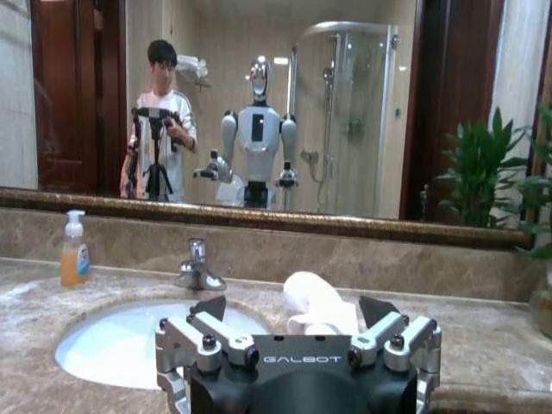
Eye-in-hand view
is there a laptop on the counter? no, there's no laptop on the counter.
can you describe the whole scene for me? this is a bathroom with a brown stone counter, a white sink, a metal faucet and a soap bottle, plus a white cloth lying near the robot's parts. a large framed mirror reflects a white and grey robot, a person beside it and a glass shower. there's a leafy green plant on the right.
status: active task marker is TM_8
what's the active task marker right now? it's TM_8
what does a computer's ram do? it holds the data and programs the computer is using at the moment so they can be reached quickly.
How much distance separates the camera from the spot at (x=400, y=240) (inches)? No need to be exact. Roughly 34 in.
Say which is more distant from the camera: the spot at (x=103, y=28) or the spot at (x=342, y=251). The spot at (x=103, y=28).
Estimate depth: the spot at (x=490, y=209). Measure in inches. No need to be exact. Roughly 35 in.
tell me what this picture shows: it shows a bathroom counter with a sink and a big mirror, with robot parts in the foreground and a robot and a person reflected in the mirror.
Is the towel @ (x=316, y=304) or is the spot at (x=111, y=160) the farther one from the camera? The spot at (x=111, y=160).
